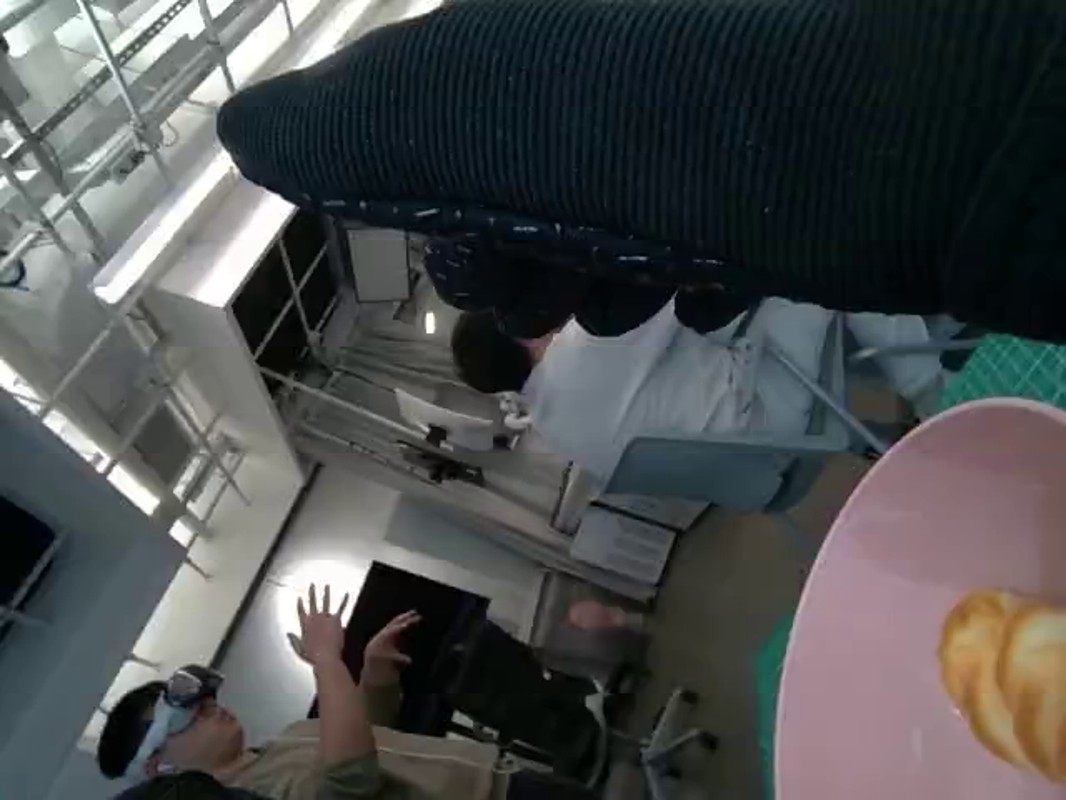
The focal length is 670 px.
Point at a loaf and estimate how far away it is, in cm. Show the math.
Position in the image: (1008, 667)
Edges: (1002, 589), (1002, 759)
Apparent span = 759 − 589 = 170 px
True span ≈ 5.6 cm
Depth = focal length × true span ÷ apparent span = 670 × 5.6 ÷ 170 = 22.1 cm
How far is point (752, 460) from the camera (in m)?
1.387
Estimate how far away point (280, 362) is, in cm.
468.4
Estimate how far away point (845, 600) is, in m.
0.310
